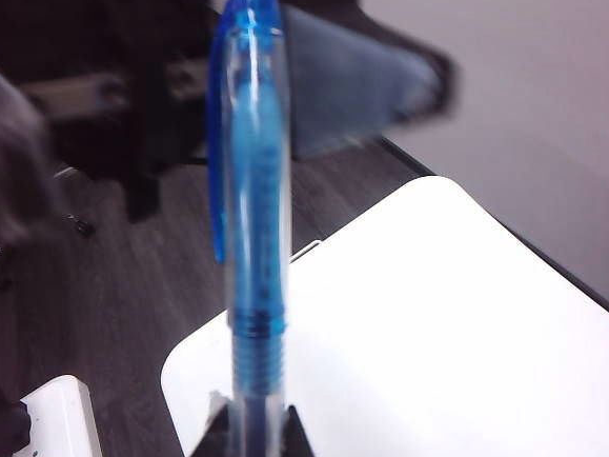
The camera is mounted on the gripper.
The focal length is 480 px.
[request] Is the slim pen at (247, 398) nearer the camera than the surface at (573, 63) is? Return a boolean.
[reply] true
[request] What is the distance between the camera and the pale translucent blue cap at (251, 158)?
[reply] 8.7 cm
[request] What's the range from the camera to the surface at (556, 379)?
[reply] 45.8 cm
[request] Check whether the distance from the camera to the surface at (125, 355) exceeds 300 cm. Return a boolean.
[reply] false
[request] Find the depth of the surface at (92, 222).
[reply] 198.0 cm
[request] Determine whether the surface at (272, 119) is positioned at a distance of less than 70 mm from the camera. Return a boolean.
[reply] false
